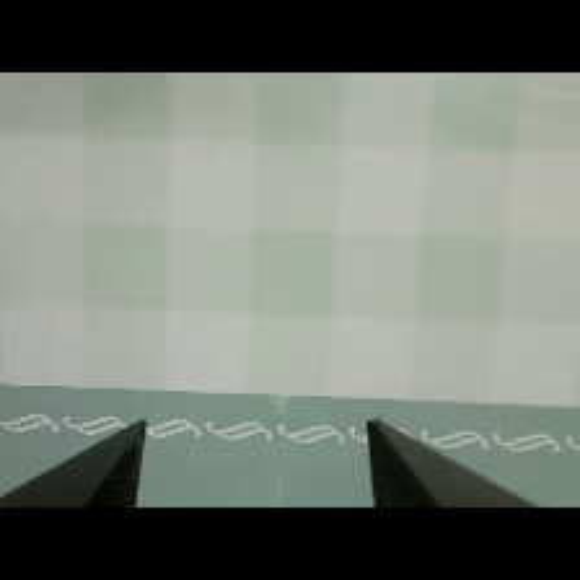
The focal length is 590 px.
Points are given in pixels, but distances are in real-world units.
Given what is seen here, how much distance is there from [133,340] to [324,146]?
13.1 centimetres

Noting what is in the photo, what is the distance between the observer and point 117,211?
0.284m

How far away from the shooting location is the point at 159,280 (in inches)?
11.32

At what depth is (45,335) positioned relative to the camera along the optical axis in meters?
0.290

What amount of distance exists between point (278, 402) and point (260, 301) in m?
0.051

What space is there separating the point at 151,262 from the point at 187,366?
0.054 metres

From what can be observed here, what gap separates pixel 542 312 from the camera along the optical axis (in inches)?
11.40

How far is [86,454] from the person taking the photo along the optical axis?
162 mm

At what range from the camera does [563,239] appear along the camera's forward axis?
285mm

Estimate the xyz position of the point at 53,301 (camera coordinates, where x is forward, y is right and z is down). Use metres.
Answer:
(0.288, -0.096, -0.010)

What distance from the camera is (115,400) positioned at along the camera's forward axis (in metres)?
0.294

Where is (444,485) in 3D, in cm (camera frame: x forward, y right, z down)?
(14.3, 4.6, 3.9)

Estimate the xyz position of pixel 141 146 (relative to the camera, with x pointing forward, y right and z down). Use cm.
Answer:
(28.0, -5.2, -8.3)

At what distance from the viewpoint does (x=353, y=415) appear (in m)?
0.295

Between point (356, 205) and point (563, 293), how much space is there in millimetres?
109

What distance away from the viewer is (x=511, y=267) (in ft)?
0.942

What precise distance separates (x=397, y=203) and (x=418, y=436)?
0.379 feet

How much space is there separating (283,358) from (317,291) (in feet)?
0.121
